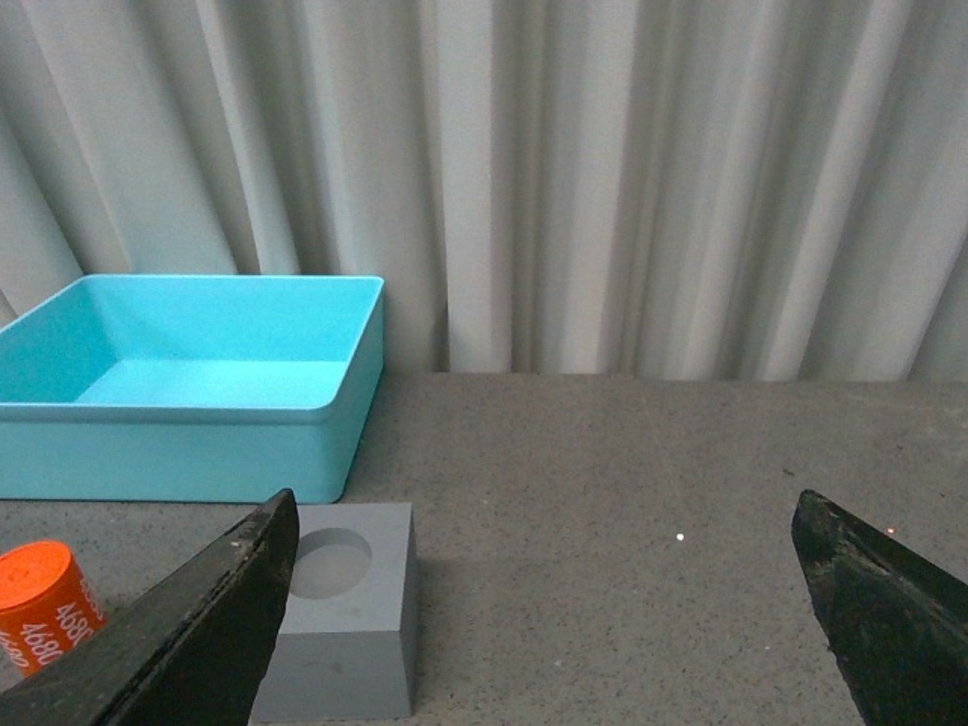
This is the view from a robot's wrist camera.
- Does a tool sliding straight from the cylinder at (50, 605) to the round-recess cube at (341, 605) move toward the image's right edge? Return JSON.
- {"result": "yes"}
- In the camera image, does the round-recess cube at (341, 605) fail to be on the gripper's left? Return JSON.
- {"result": "no"}
